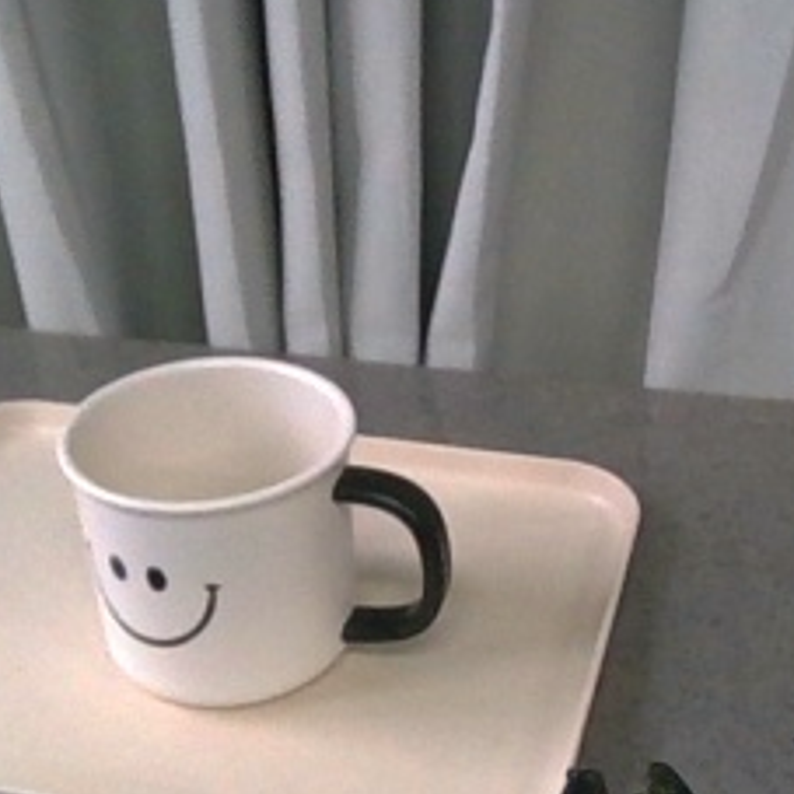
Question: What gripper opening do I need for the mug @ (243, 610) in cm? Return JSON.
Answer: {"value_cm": 10.4}

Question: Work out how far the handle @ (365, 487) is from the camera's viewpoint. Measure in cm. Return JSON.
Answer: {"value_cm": 44.6}

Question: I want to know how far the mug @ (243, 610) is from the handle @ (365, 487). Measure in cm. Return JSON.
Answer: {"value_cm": 5.5}

